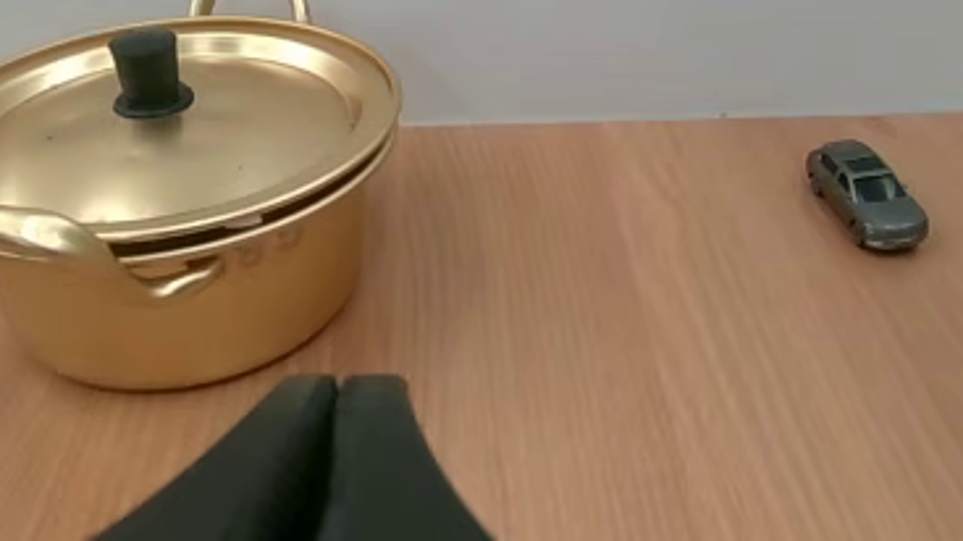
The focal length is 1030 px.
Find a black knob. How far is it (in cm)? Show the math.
Position in the image: (148, 56)
Edge pixels: (150, 27), (154, 116)
Span in the image = √((154 - 150)² + (116 - 27)²) = 89 px
Physical span ≈ 3.1 cm
Depth = focal length · physical span / span in the image = 1030 · 3.1 / 89 = 35.9 cm
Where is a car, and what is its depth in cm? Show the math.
Position in the image: (859, 187)
Edge pixels: (840, 219), (894, 174)
Span in the image = √((894 - 840)² + (219 - 174)²) = 70 px
Physical span ≈ 2.9 cm
Depth = focal length · physical span / span in the image = 1030 · 2.9 / 70 = 42.7 cm
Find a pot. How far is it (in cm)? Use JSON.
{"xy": [153, 182], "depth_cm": 31.5}
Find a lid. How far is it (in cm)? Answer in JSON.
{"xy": [205, 122], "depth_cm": 34.8}
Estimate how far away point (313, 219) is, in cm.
32.0
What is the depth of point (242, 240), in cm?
30.2
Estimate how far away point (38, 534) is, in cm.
29.1
